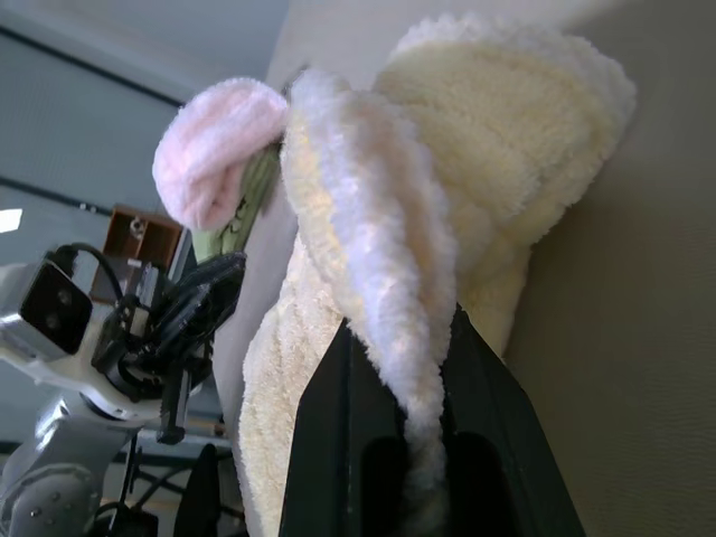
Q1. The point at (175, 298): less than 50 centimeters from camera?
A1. yes

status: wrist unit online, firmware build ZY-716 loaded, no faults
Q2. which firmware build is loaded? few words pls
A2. Build ZY-716

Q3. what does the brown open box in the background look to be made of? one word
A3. Wood

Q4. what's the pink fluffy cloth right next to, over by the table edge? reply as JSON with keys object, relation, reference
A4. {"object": "pink fluffy cloth", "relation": "next to", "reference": "green cloth"}

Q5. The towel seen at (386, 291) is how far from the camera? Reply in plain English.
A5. It's 6.2 centimeters away.

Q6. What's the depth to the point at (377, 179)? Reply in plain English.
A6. The point at (377, 179) sits about 6.5 centimeters away.

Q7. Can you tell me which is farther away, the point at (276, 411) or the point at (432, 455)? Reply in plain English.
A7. Probably the point at (276, 411).

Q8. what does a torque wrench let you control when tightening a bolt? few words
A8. How much torque is applied

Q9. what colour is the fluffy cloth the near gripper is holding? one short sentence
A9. The cloth in the gripper is a pale cream colour.

